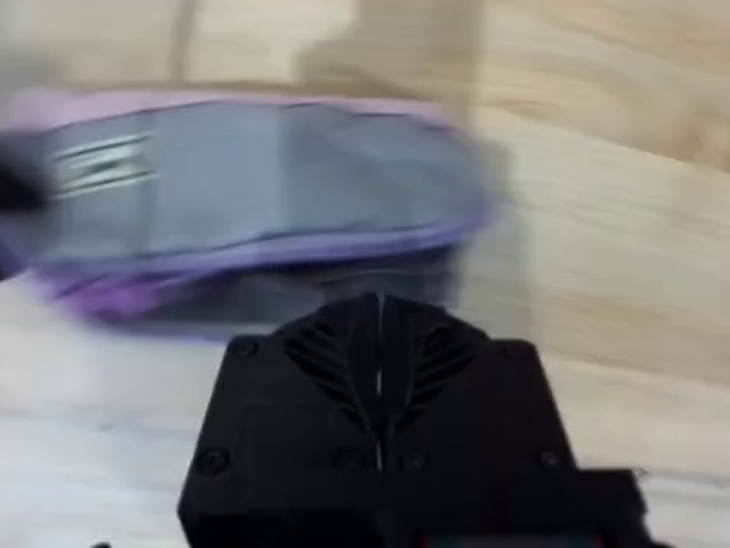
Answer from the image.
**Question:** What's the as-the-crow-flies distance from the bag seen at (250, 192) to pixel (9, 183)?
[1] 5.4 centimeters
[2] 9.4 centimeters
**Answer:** [2] 9.4 centimeters

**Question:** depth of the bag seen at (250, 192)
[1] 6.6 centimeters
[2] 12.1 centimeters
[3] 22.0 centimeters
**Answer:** [3] 22.0 centimeters

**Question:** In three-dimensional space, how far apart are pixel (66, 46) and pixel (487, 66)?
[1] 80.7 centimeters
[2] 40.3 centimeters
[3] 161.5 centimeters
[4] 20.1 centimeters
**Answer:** [4] 20.1 centimeters

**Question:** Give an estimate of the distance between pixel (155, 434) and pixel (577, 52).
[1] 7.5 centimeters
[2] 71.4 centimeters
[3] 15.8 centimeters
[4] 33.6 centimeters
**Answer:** [4] 33.6 centimeters

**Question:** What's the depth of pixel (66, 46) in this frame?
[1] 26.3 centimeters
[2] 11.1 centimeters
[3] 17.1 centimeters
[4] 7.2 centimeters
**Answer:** [1] 26.3 centimeters

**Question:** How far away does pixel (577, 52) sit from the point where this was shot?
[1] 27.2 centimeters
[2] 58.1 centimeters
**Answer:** [1] 27.2 centimeters

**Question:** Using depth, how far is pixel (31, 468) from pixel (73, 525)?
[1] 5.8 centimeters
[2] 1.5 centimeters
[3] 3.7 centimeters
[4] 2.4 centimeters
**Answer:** [1] 5.8 centimeters

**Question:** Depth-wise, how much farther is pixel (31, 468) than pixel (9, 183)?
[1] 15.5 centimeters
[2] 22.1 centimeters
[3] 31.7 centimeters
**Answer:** [1] 15.5 centimeters

